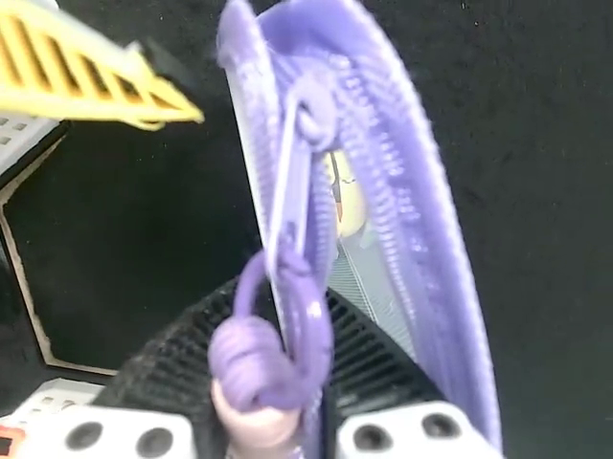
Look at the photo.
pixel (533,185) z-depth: 13 inches
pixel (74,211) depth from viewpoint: 10 inches
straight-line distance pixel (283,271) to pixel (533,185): 12 inches
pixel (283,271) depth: 4 inches
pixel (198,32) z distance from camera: 11 inches
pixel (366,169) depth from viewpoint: 4 inches
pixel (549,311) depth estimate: 13 inches
